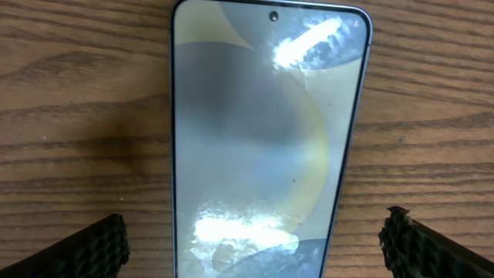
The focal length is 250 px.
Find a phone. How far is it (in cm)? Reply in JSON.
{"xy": [268, 56], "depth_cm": 9.5}
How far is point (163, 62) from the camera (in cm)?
10.1
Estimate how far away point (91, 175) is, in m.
0.114
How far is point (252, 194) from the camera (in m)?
0.113
